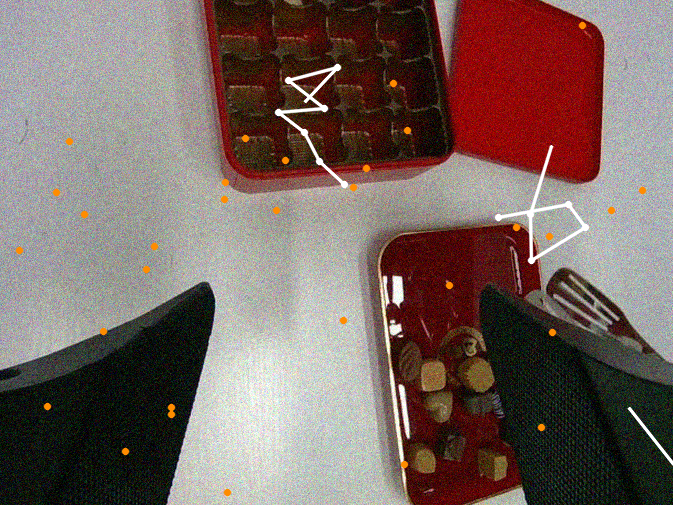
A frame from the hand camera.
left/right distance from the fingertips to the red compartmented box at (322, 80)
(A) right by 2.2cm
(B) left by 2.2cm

B

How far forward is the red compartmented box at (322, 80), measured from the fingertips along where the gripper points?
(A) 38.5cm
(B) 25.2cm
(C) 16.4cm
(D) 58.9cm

B

